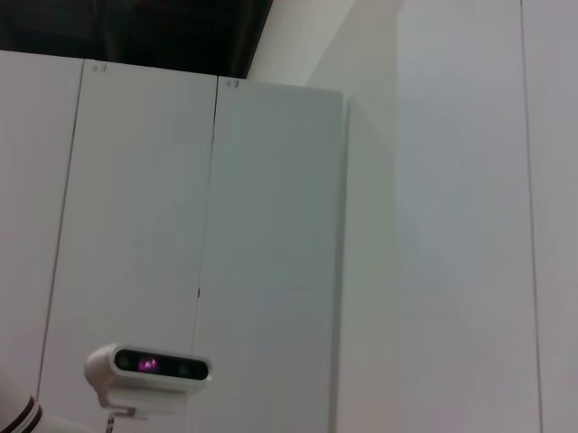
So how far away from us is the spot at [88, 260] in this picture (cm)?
Somewhere near 138 cm.

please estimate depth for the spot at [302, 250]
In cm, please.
About 146 cm.

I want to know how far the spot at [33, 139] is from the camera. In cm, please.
Approximately 141 cm.

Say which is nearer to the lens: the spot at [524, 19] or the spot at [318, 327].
The spot at [524, 19], it seems.

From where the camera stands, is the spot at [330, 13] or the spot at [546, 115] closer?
The spot at [546, 115].

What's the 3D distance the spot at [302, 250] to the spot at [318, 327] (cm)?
Somewhere around 21 cm.

